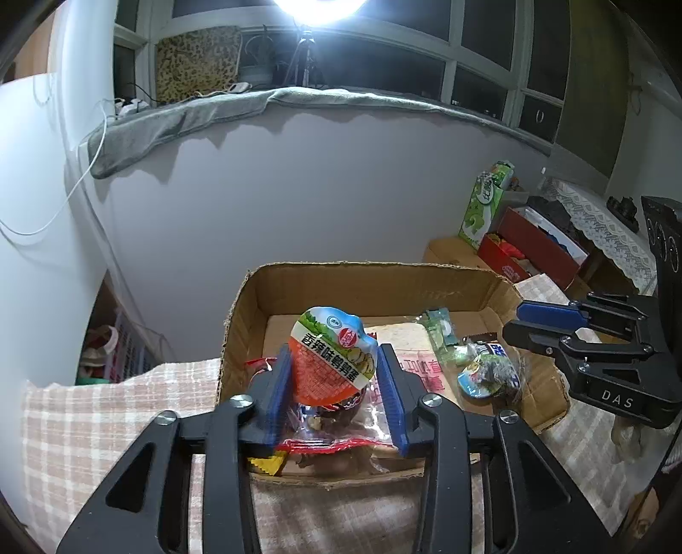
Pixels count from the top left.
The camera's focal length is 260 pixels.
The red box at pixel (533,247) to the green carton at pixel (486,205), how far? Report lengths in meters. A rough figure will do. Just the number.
0.21
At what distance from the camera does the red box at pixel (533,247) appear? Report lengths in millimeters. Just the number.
638
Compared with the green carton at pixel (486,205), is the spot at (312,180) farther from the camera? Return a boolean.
false
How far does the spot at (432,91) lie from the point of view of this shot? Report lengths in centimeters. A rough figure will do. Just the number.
117
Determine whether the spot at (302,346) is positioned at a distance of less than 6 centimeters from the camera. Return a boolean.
false
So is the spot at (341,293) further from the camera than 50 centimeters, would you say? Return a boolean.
false
